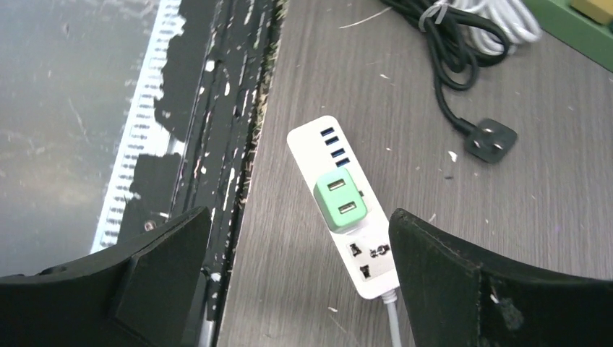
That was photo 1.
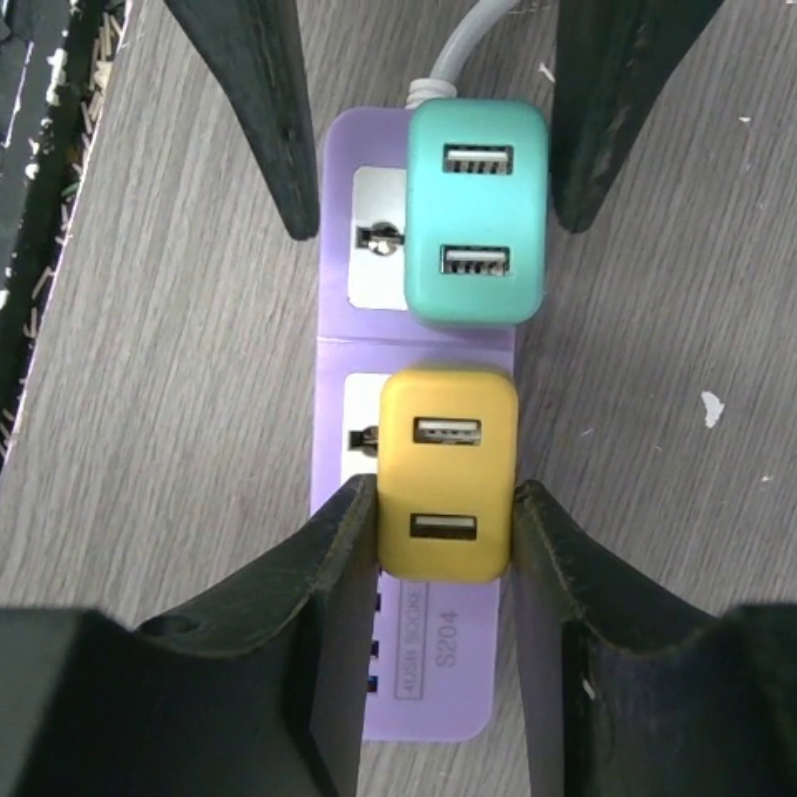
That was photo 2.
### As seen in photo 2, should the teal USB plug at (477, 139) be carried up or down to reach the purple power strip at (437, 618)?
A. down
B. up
A

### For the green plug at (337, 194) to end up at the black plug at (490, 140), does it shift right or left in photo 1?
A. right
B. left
A

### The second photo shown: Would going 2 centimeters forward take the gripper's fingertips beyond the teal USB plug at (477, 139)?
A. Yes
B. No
B

